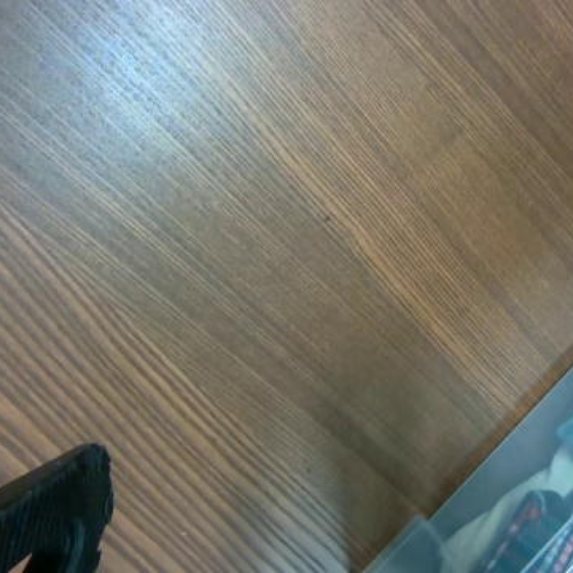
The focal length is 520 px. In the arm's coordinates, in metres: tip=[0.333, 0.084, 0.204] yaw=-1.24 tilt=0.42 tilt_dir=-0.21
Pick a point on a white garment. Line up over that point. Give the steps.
White garment: at (467, 546)
Spot straight below the gripper: (281, 309)
Offset right in the picture ≈ 0.108 m
Offset up in the picture ≈ -0.144 m
Picture right, in the arm's axes = (cos(yaw), sin(yaw)) = (cos(-1.24), sin(-1.24)) = (0.325, -0.946)
Picture up, in the arm's axes = (-sin(yaw), cos(yaw)) = (0.946, 0.325)
Move = offset right · picture right + offset up · picture up = 0.108 · (0.325, -0.946) + (-0.144) · (0.946, 0.325) = (-0.101, -0.149) m
New position = tip + move = (0.333, 0.084) + (-0.101, -0.149) = (0.232, -0.065) m
Length of the move = √((-0.101)² + (-0.149)²) = 0.180 m
Lined up before the move (within 0.02 m)? 0.180 ≥ 0.02, so no
